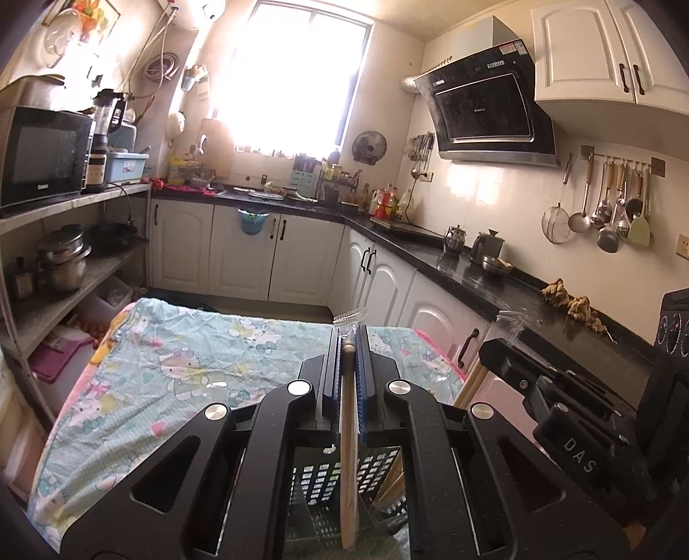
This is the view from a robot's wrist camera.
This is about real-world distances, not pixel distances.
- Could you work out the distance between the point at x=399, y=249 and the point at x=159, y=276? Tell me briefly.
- 146.4cm or so.
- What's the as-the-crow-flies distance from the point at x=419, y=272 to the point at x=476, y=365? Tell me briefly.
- Roughly 80.2cm in a straight line.
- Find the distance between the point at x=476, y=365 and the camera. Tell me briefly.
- 14.4cm from the camera.
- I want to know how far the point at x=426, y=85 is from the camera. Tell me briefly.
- 127.6cm from the camera.
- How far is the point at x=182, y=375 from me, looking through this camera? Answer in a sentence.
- The depth is 36.8cm.
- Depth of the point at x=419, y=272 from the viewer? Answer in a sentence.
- It's 92.2cm away.
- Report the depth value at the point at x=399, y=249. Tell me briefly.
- Around 101.2cm.
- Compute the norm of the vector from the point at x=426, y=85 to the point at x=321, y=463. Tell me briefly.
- Straight line: 179.6cm.
